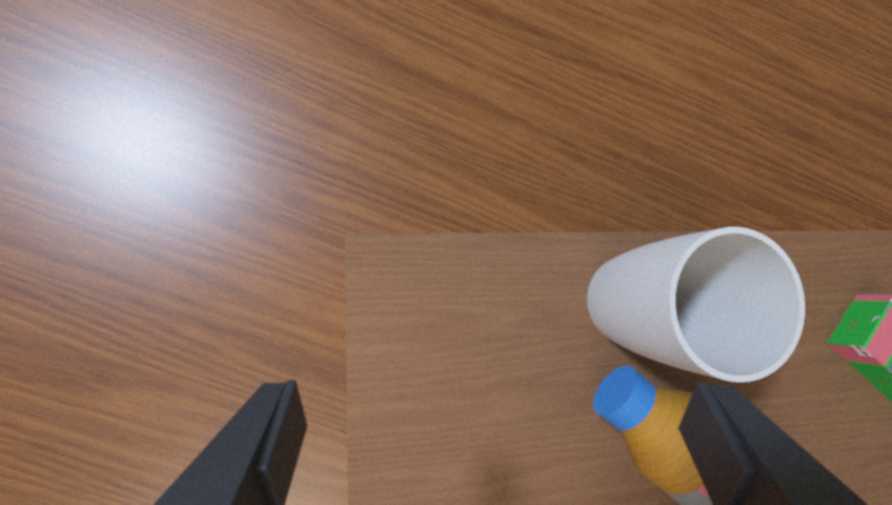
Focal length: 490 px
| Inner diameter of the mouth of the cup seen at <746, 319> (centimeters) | 5.9 centimeters |
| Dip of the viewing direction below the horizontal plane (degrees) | 79° |
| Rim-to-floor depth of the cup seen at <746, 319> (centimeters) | 7.9 centimeters |
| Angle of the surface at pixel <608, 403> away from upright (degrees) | 0° |
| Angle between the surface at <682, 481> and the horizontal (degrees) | 44° |
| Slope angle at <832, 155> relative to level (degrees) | 0° |
